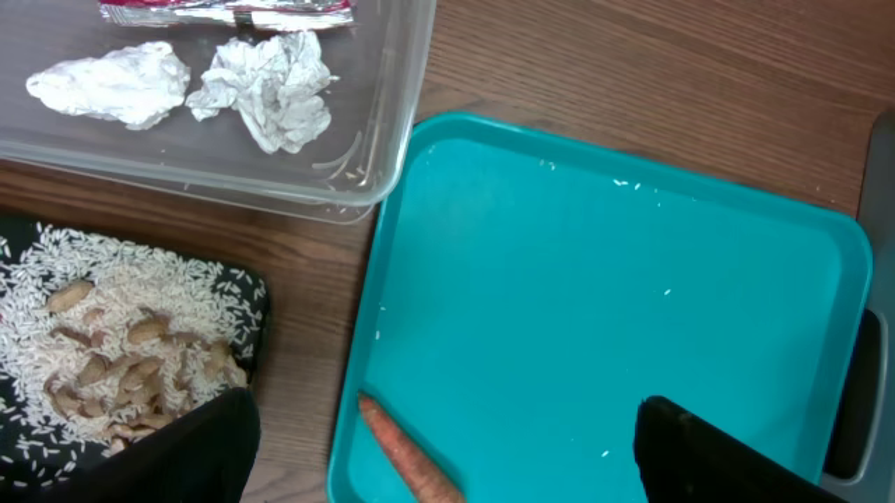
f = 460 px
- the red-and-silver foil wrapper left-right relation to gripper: left
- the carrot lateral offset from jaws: 1.4 centimetres left
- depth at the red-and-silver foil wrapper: 25.8 centimetres
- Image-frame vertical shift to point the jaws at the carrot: down
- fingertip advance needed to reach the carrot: 13.7 centimetres
